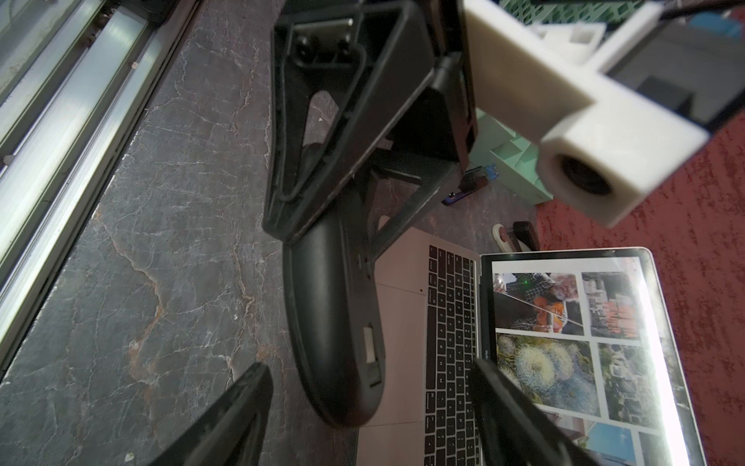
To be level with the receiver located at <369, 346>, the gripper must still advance 0.5 centimeters.
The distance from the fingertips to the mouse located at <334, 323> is 2.7 centimeters.
